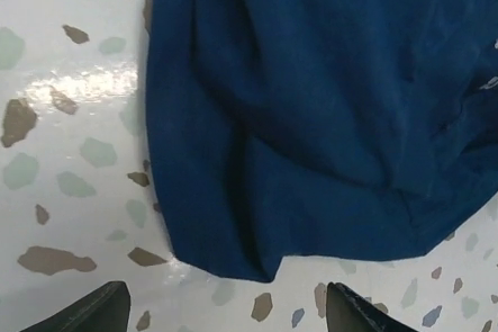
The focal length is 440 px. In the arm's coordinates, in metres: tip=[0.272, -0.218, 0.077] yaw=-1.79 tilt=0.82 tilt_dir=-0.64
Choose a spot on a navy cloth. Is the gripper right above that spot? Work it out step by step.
Navy cloth: at (344, 102)
Going straight down, the gripper lands at: (174, 256)
Error right in the picture: about 0.071 m
Error up in the picture: about 0.072 m
Picture right, in the arm's axes = (cos(yaw), sin(yaw)) = (cos(-1.79), sin(-1.79)) = (-0.217, -0.976)
Picture up, in the arm's axes = (-sin(yaw), cos(yaw)) = (0.976, -0.217)
Move = error right * picture right + error up * picture up = 0.071 * (-0.217, -0.976) + 0.072 * (0.976, -0.217) = (0.055, -0.085) m
New position = tip + move = (0.272, -0.218) + (0.055, -0.085) = (0.327, -0.303) m
Length of the move = sqrt(0.055^2 + (-0.085)^2) = 0.101 m
Lined up (within 0.02 m)? 0.101 >= 0.02, so no
